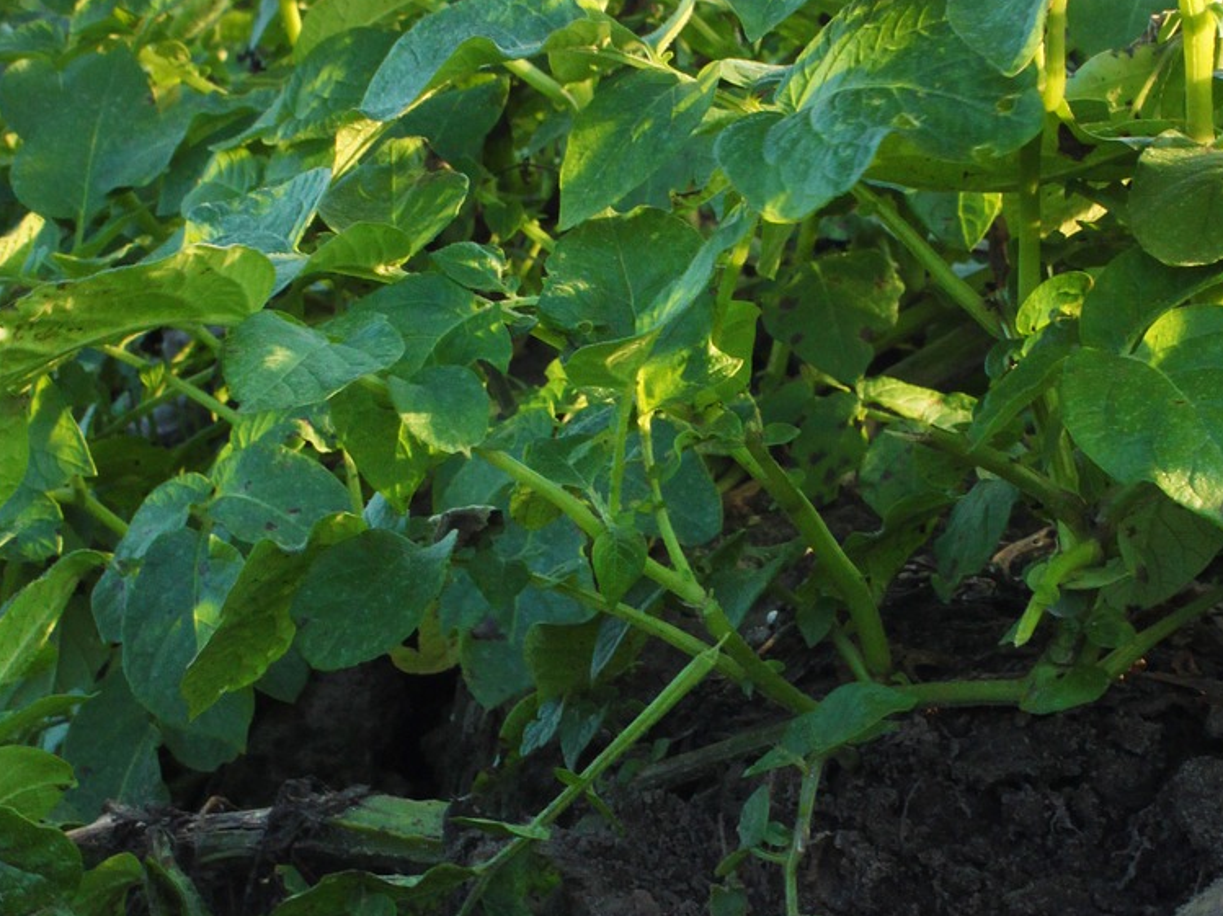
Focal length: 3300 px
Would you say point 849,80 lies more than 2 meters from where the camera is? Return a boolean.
false

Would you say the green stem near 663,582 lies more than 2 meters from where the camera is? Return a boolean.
false

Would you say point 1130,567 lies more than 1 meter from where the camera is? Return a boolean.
false

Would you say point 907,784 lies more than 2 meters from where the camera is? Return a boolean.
false

